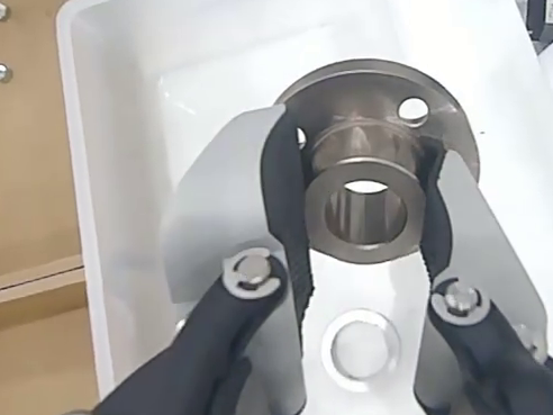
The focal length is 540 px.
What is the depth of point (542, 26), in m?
1.097
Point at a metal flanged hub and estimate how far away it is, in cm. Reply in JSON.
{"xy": [370, 120], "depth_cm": 12.9}
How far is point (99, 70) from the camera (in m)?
0.337
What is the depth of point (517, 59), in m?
0.371
